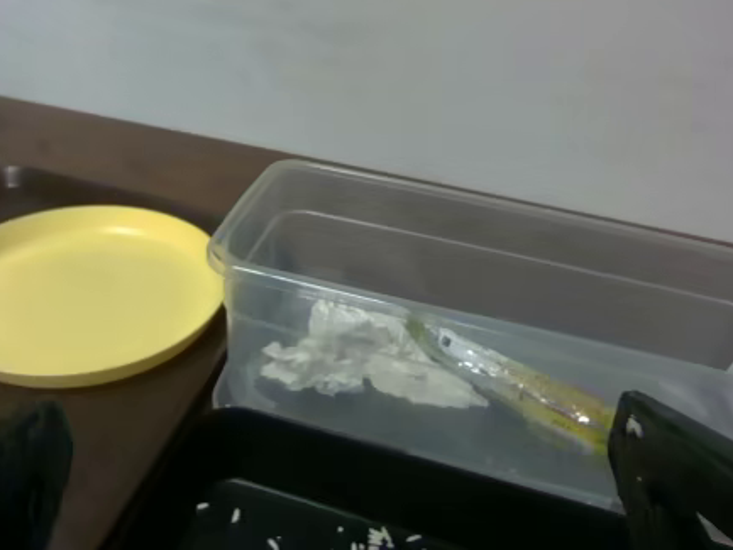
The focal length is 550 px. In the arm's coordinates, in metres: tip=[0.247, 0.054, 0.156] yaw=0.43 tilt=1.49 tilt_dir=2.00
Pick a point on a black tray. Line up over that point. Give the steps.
Black tray: pixel (320, 488)
Going straight down, the gripper lands: below the picture
Offset right in the picture ≈ 0.010 m
Offset up in the picture ≈ 0.102 m
Picture right, in the arm's axes = (cos(yaw), sin(yaw)) = (cos(0.43), sin(0.43)) = (0.909, 0.417)
Picture up, in the arm's axes = (-sin(yaw), cos(yaw)) = (-0.417, 0.909)
Move = offset right * picture right + offset up * picture up = 0.010 * (0.909, 0.417) + 0.102 * (-0.417, 0.909) = (-0.033, 0.097) m
Target = tip + move = (0.247, 0.054) + (-0.033, 0.097) = (0.214, 0.151) m
Distance to move = sqrt((-0.033)^2 + 0.097^2) = 0.102 m
Lined up to begin with (within 0.02 m)? 0.102 >= 0.02, so no
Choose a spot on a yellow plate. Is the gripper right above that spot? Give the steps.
Yellow plate: pixel (75, 295)
Going straight down, the gripper lands: below the picture
Offset right in the picture ≈ -0.159 m
Offset up in the picture ≈ 0.235 m
Picture right, in the arm's axes = (cos(yaw), sin(yaw)) = (cos(0.43), sin(0.43)) = (0.909, 0.417)
Picture up, in the arm's axes = (-sin(yaw), cos(yaw)) = (-0.417, 0.909)
Move = offset right * picture right + offset up * picture up = -0.159 * (0.909, 0.417) + 0.235 * (-0.417, 0.909) = (-0.243, 0.147) m
Target = tip + move = (0.247, 0.054) + (-0.243, 0.147) = (0.004, 0.201) m
Distance to move = sqrt((-0.243)^2 + 0.147^2) = 0.284 m
Lined up (within 0.02 m)? 0.284 >= 0.02, so no
